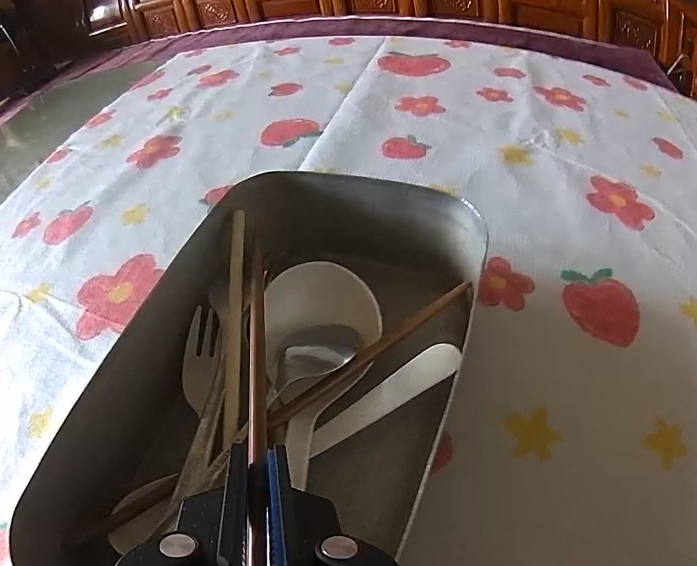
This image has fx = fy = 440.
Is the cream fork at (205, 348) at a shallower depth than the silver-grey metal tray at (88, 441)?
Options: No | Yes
No
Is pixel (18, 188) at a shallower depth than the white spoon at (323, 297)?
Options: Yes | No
No
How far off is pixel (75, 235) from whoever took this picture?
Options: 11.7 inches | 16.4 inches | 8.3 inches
11.7 inches
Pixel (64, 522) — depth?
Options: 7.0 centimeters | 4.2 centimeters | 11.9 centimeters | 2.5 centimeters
11.9 centimeters
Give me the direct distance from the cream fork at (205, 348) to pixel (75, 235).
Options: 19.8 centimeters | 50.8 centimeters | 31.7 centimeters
19.8 centimeters
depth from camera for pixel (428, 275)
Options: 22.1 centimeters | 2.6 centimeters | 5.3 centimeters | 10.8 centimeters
22.1 centimeters
